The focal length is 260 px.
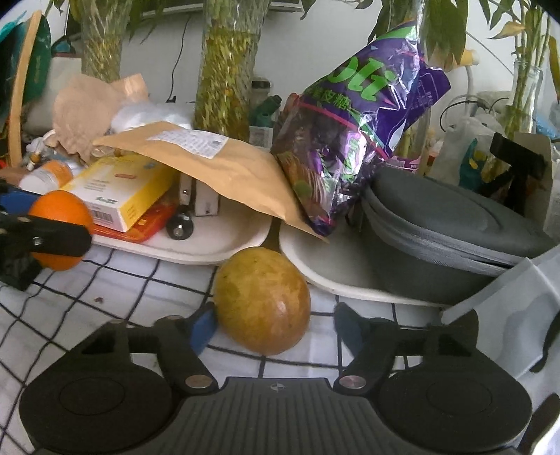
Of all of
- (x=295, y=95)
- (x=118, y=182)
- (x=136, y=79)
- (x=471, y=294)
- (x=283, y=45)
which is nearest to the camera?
(x=471, y=294)

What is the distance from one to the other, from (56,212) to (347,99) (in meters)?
0.226

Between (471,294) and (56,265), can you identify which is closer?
(56,265)

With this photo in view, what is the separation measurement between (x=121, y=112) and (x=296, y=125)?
0.243 metres

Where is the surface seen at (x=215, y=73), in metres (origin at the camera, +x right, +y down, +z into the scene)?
(-0.072, -0.204, 0.260)

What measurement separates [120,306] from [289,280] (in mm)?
118

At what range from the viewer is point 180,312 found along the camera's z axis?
162 mm

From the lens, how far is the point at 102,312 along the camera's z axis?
0.148 metres

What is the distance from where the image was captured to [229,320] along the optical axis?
131 millimetres

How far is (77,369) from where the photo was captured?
49mm

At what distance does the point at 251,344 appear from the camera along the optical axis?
13.1cm

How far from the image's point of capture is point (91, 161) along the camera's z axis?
0.249 metres

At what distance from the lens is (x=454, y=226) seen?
14.4 cm

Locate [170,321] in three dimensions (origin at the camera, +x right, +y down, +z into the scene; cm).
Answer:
(-3.9, 2.8, 8.8)

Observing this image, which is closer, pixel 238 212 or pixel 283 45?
pixel 238 212

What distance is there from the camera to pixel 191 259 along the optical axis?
18.8cm

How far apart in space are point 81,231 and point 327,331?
0.537ft

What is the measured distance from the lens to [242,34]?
0.227 m

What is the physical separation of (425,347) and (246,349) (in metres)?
0.095

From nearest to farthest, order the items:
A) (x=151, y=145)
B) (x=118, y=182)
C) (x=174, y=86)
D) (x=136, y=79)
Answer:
(x=151, y=145) < (x=118, y=182) < (x=136, y=79) < (x=174, y=86)

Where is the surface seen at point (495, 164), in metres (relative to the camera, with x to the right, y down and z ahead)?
(0.284, -0.103, 0.239)

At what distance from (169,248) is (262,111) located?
1.582 ft

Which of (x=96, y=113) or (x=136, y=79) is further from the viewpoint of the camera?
(x=136, y=79)
